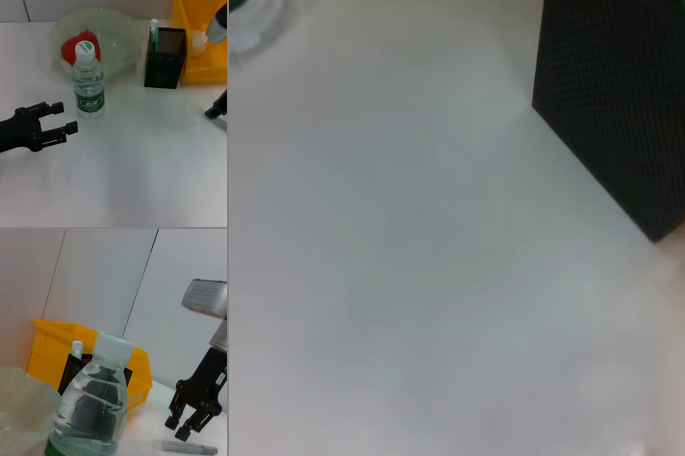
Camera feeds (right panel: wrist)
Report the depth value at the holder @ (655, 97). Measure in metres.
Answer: 0.172 m
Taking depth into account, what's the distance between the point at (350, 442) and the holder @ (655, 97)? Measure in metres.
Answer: 0.145 m
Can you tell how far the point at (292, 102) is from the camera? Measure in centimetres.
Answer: 25.7 cm
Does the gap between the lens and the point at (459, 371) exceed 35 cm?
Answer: no
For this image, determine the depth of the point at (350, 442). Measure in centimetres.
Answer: 22.0 cm
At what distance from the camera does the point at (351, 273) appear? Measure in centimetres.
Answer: 23.6 cm
